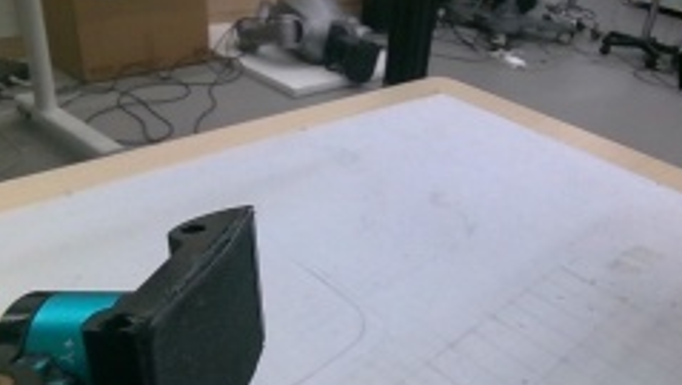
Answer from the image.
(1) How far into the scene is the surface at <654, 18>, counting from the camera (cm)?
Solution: The camera is 361.8 centimeters from the surface at <654, 18>.
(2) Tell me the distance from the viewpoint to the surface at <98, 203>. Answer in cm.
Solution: 43.3 centimeters.
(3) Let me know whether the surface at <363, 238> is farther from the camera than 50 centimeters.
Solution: no
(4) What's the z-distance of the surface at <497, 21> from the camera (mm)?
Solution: Roughly 3519 millimeters from the viewpoint.
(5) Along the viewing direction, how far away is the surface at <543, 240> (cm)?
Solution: The depth is 43.0 centimeters.
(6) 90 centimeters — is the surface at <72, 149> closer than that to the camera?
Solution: no
